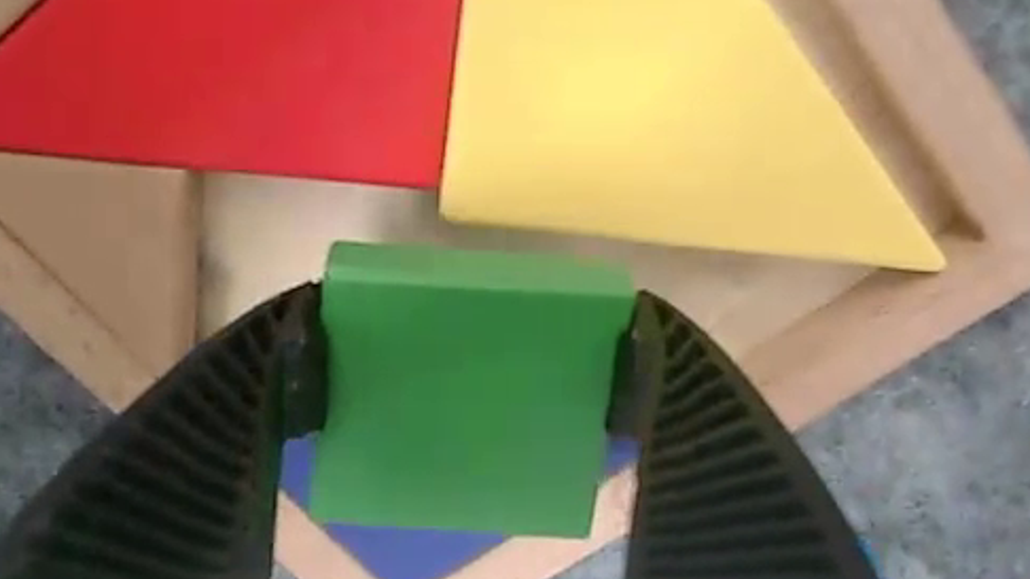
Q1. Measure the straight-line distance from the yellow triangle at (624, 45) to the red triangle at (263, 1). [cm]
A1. 4.5

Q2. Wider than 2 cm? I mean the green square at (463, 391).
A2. Yes.

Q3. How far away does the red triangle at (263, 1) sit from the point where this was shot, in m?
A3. 0.117

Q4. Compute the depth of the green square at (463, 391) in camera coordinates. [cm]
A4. 11.4

